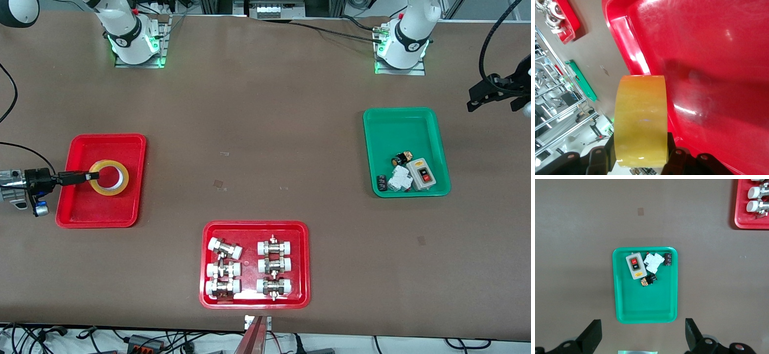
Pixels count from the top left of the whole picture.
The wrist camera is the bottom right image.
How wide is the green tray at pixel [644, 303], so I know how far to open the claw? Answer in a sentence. I'd estimate 267 millimeters.
